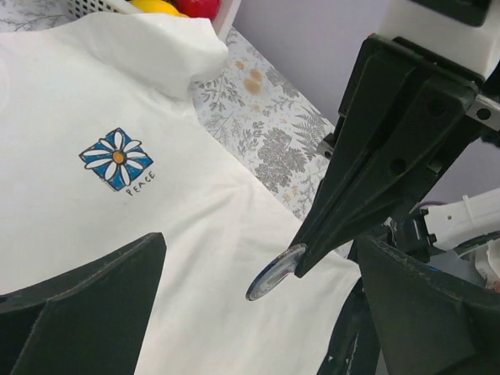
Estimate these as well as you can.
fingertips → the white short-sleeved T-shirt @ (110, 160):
14 inches
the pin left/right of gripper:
right
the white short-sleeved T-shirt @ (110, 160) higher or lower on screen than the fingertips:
higher
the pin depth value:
7 inches
